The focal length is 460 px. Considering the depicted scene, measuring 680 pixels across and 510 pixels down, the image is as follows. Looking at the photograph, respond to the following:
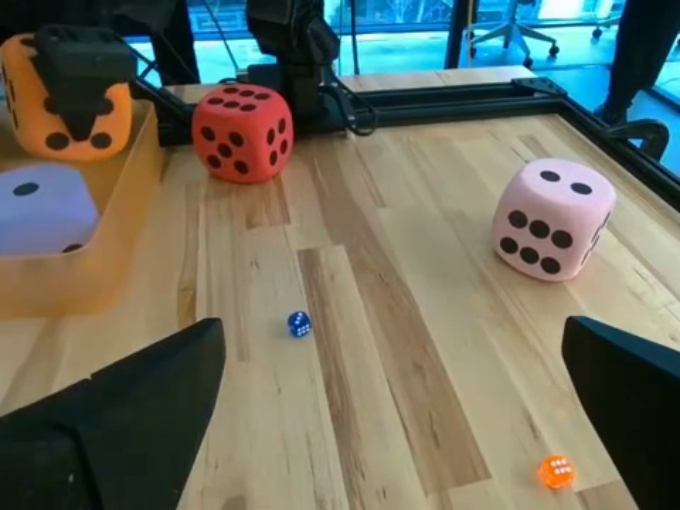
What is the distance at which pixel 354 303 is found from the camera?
1.235ft

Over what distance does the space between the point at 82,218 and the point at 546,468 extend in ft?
1.19

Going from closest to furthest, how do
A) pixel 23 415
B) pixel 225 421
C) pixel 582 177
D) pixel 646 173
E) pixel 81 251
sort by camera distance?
pixel 23 415 → pixel 225 421 → pixel 81 251 → pixel 582 177 → pixel 646 173

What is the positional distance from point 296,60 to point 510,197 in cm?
31.1

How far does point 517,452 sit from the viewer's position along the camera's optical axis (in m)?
0.28

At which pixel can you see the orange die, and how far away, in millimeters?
(47, 108), 359 millimeters

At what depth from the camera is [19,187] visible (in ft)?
1.16

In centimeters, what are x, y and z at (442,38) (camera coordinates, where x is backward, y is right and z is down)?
(-330.8, 75.9, -159.0)

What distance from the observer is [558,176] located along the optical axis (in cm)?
37.5

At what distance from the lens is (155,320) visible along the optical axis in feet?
1.19

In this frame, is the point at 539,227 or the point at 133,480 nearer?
the point at 133,480

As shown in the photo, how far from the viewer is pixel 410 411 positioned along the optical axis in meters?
0.30

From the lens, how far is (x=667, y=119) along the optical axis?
250.9cm

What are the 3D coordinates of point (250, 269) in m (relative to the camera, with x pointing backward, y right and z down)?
(-0.407, -0.078, 0.013)

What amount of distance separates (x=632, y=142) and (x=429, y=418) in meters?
0.47

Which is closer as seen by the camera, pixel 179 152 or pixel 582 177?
pixel 582 177

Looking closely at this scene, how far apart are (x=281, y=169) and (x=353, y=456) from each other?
1.091 feet

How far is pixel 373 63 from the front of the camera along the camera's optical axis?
2942mm
